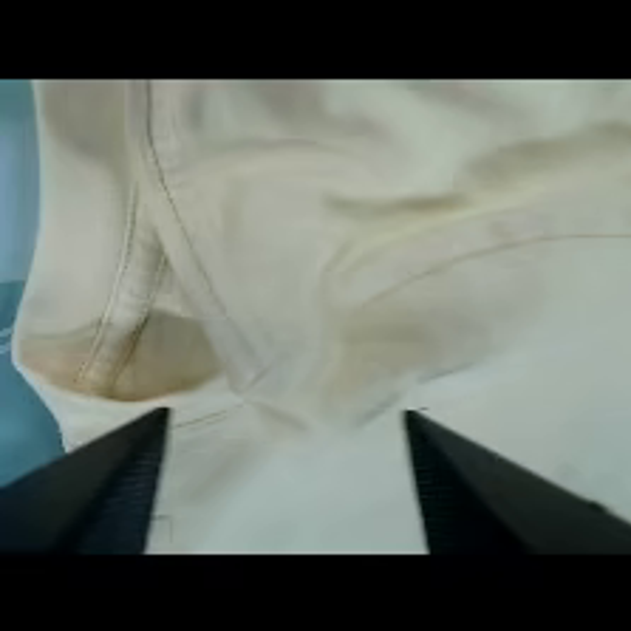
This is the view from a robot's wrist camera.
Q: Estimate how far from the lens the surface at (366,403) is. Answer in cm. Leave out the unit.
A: 24.1
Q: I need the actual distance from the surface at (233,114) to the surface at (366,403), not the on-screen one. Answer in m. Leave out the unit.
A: 0.114
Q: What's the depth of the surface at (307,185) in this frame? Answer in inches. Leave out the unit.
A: 7.4
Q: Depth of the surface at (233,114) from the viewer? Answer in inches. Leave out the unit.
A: 6.7
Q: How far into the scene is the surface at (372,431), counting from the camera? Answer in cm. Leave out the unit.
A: 25.0
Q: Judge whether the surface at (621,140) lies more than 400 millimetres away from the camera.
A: no
